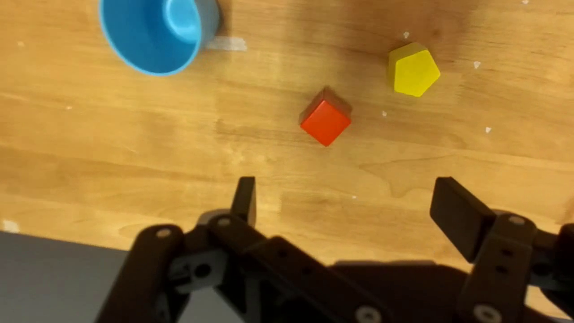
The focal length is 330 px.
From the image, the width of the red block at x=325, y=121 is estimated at 0.042 meters.
